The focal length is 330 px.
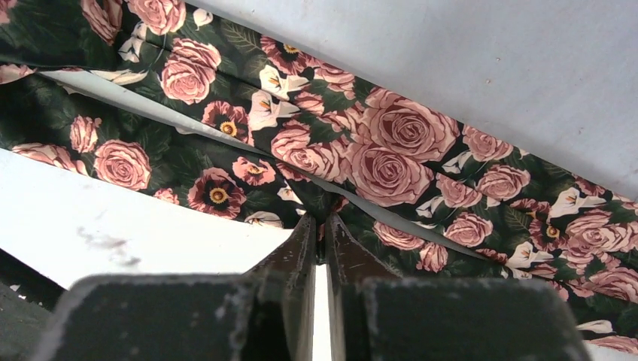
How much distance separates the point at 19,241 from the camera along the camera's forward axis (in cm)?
16.5

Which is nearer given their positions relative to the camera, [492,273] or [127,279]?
[127,279]

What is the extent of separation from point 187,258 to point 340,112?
0.108 m

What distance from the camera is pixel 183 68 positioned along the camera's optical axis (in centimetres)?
12.5

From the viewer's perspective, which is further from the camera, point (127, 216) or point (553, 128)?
point (127, 216)

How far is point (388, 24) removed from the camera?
0.119 m

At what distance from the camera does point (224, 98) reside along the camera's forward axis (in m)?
0.129

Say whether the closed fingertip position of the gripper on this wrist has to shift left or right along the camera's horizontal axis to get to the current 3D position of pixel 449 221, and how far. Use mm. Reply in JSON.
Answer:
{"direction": "right", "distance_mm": 58}

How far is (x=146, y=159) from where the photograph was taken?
13.7 cm

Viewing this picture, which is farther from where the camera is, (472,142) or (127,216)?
(127,216)

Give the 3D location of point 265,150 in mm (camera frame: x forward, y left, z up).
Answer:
(136, 23, 13)

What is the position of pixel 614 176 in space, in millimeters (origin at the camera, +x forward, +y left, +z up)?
(139, -127, 2)

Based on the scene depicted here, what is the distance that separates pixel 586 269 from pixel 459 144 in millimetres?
92

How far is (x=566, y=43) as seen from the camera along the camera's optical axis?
12.0 centimetres

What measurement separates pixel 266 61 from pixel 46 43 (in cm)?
7.0

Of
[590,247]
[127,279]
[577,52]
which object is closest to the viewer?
[127,279]

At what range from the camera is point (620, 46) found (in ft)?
0.392

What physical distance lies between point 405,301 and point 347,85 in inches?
4.13

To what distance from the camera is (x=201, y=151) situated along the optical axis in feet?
0.454

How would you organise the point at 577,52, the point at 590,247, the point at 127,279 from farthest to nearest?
the point at 590,247 > the point at 577,52 > the point at 127,279

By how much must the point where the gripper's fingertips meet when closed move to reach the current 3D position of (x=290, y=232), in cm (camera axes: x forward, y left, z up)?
(0.6, 1.4, -0.6)

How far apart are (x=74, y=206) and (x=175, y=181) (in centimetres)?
5.9

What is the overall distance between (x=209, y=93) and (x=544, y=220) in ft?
0.509

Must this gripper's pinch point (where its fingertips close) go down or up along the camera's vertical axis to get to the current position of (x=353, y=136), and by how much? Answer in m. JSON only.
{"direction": "up", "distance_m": 0.036}

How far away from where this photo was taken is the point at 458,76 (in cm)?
12.6

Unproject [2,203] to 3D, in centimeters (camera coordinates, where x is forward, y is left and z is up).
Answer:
(15.6, 15.5, -1.1)

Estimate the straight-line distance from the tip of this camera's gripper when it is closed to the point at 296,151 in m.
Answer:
0.035
